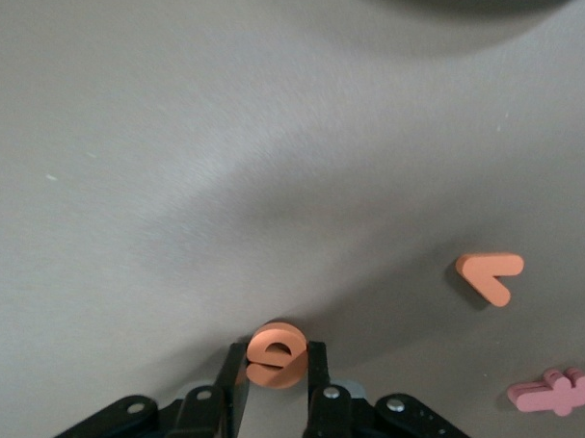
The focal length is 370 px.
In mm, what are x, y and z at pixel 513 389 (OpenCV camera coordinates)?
(99, 76, 163)

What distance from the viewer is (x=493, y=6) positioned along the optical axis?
0.156 metres

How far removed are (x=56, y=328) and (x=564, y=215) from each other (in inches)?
9.01

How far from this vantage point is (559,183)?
159 millimetres

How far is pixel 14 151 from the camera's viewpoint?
0.161 metres

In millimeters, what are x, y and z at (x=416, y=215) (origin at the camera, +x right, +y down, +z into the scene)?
(54, -2, 161)

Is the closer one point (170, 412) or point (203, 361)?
point (170, 412)

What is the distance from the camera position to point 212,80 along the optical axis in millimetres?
158

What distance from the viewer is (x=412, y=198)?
160 millimetres

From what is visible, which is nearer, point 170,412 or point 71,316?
point 170,412

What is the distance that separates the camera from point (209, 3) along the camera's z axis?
0.513ft

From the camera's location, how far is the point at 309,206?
16.1 cm

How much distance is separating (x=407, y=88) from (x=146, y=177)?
118mm

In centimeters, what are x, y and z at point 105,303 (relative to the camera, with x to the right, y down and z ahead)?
(-8.2, 3.7, 16.4)

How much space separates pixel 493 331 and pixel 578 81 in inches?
4.49

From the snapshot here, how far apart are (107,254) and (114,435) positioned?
0.085 meters

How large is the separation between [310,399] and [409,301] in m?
0.065

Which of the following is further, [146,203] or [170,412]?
[146,203]

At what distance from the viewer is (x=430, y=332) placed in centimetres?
16.4

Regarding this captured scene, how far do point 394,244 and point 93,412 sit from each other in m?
0.154

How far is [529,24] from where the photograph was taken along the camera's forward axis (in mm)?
156
